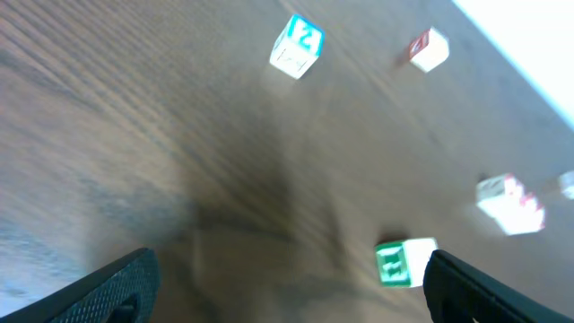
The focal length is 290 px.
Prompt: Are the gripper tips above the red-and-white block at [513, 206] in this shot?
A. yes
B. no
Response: B

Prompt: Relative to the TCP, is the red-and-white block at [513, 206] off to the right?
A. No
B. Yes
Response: B

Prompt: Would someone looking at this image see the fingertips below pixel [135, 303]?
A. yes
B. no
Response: B

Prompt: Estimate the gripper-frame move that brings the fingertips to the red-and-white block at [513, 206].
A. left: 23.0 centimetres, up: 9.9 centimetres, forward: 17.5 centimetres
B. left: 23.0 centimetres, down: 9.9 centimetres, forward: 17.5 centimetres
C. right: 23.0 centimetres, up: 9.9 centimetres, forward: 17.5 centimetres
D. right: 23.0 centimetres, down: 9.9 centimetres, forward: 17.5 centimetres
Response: D

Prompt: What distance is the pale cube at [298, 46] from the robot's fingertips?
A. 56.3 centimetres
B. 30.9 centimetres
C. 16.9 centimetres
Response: C

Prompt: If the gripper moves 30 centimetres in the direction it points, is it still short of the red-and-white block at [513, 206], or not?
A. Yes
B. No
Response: B

